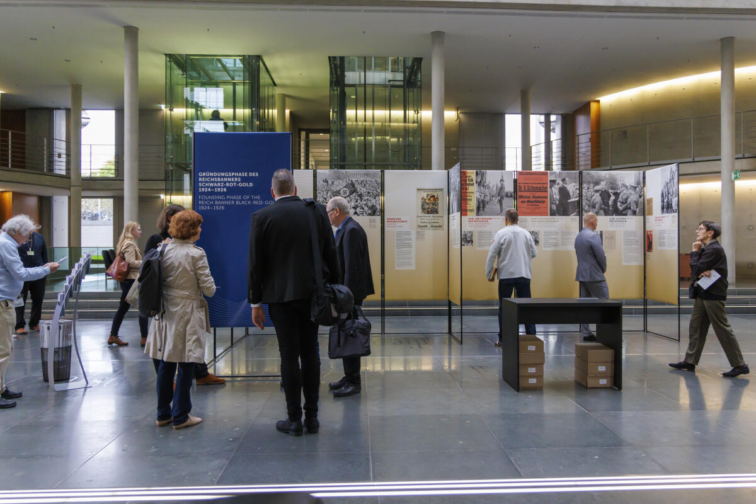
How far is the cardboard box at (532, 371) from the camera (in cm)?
458.6
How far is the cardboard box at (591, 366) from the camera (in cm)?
464.1
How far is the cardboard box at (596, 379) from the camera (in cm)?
465.6
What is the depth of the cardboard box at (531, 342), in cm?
457.8
